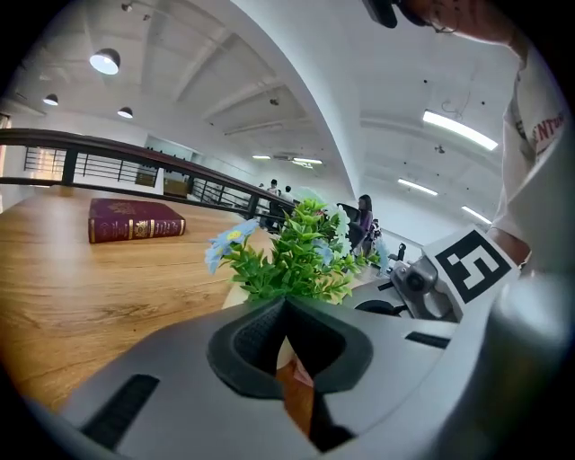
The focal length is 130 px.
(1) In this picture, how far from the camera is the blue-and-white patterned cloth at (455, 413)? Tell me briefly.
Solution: The camera can't see the blue-and-white patterned cloth from here.
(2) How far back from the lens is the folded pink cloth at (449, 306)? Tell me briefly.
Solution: The camera can't see the folded pink cloth from here.
